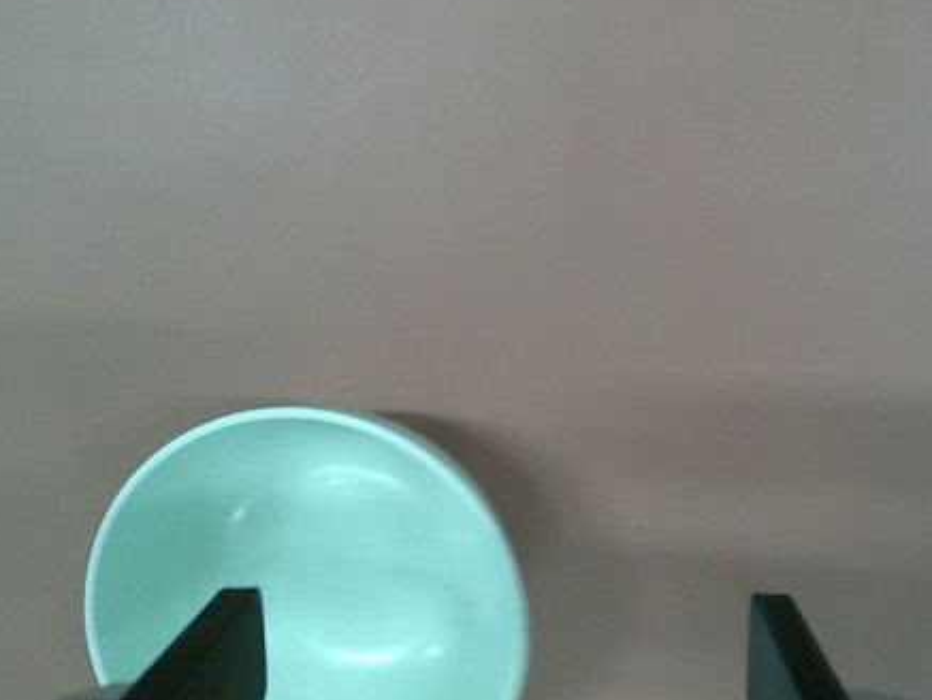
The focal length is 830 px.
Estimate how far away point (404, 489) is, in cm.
28.9
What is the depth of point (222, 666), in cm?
13.2
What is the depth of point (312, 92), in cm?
28.1
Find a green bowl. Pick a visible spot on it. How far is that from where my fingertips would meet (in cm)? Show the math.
Where the fingertips would meet: at (514, 611), depth: about 16.4 cm
Green bowl: at (372, 547), depth: about 29.5 cm
Forward = object depth - fingertip depth = 29.5 - 16.4 = 13.1 cm
Right of the fingertips: about -5.9 cm
Down from the fingertips: about 2.5 cm
Distance = sqrt(forward^2 + right^2 + down^2) = sqrt(13.1^2 + (-5.9)^2 + 2.5^2) = 14.6 cm
